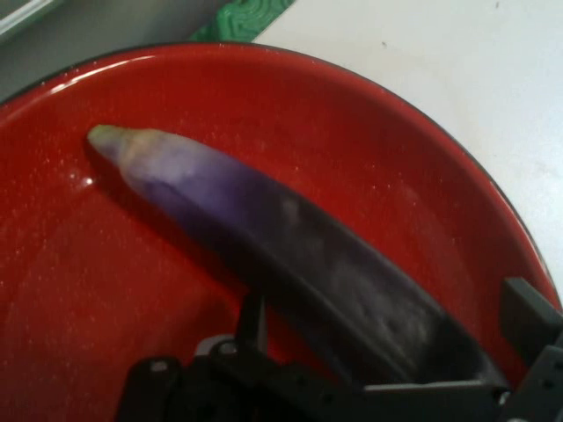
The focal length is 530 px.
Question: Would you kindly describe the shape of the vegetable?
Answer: It is long and slightly curved, tapering to a narrow tip at one end.

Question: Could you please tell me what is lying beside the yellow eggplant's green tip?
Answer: The eggplant is purple, not yellow; its tip rests on the dish.

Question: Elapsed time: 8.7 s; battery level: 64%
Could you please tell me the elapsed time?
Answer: 8.7 s

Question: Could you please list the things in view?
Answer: There is a dark purple eggplant, a red dish with a dark rim, a pale surface, a green textured item and parts of a black gripper.

Question: Looking at this photo, what's the depth of the surface at (65, 255)?
Answer: Around 20.4 centimetres.

